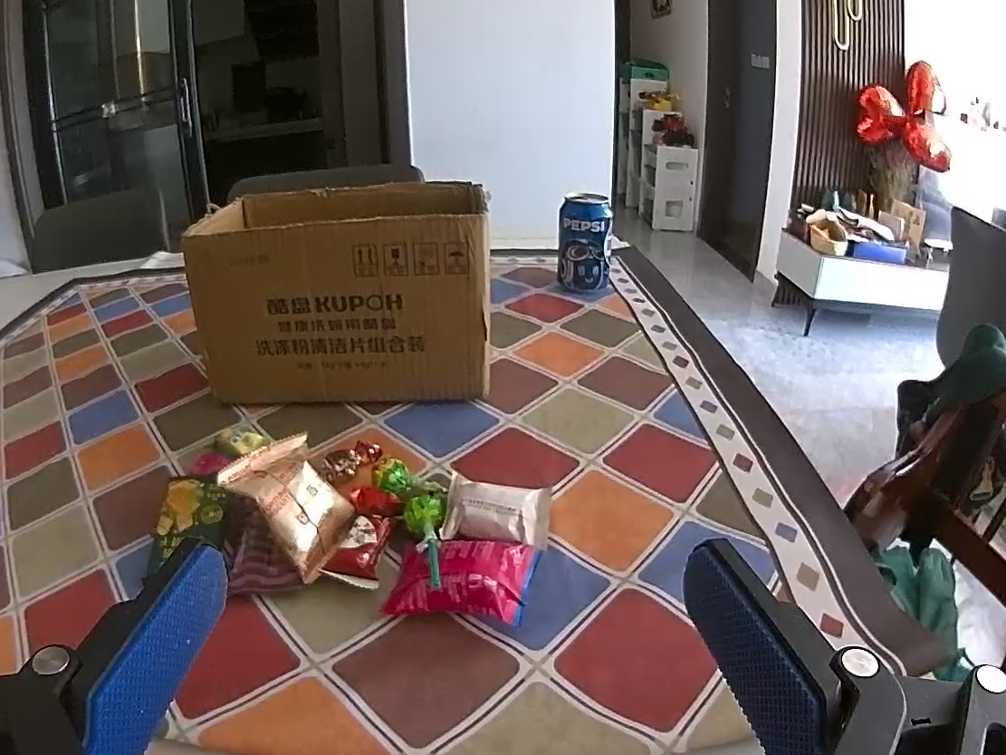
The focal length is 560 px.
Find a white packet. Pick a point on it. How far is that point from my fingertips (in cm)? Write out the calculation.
Where the fingertips would meet: at (460, 529), depth: about 12.9 cm
White packet: at (501, 509), depth: about 30.4 cm
Forward = object depth - fingertip depth = 30.4 - 12.9 = 17.5 cm
Right of the fingertips: about 2.4 cm
Down from the fingertips: about 3.8 cm
Straight-line distance = sqrt(forward^2 + right^2 + down^2) = sqrt(17.5^2 + 2.4^2 + 3.8^2) = 18.1 cm
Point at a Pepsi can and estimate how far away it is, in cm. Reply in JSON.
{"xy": [585, 242], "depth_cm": 61.0}
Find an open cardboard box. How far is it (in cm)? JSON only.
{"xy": [347, 294], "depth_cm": 39.4}
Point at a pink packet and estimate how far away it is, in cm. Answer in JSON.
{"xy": [460, 578], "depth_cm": 25.9}
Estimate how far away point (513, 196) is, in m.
1.588
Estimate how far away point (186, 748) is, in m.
0.192
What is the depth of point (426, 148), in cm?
151.8
